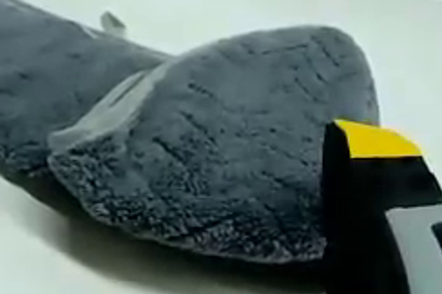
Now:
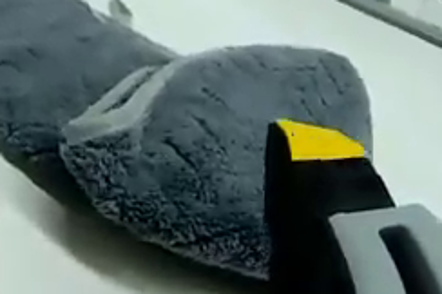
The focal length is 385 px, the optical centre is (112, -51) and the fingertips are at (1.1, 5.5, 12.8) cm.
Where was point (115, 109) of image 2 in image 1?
[100, 115]
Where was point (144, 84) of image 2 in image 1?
[133, 88]
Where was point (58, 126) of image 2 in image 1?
[46, 139]
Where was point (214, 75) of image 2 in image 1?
[201, 69]
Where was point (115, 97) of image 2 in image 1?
[104, 105]
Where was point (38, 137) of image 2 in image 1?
[34, 154]
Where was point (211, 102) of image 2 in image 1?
[197, 96]
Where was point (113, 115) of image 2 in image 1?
[96, 121]
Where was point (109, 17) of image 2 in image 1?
[102, 32]
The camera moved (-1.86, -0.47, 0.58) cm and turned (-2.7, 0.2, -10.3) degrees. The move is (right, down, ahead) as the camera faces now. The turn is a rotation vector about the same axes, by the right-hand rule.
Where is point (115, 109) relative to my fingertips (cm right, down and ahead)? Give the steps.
Same point in image 1: (100, 115)
Lens distortion: too large to triangulate
Depth by eye ≈ 14.4 cm
Right of the camera ≈ 0.1 cm
Down from the camera ≈ 6.3 cm
From the fingertips = (right, down, depth) - fingertips = (0.1, 6.3, 14.4) - (1.1, 5.5, 12.8) = (-1.0, 0.8, 1.6) cm
Between the fingers? no
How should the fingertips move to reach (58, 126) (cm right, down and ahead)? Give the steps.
Same point in image 1: (46, 139)
Lens distortion: too large to triangulate
Depth by eye ≈ 15.8 cm
Right of the camera ≈ -2.4 cm
Down from the camera ≈ 7.9 cm
From the fingertips = (right, down, depth) - fingertips = (-2.4, 7.9, 15.8) - (1.1, 5.5, 12.8) = (-3.5, 2.4, 3.0) cm
Between the fingers? no
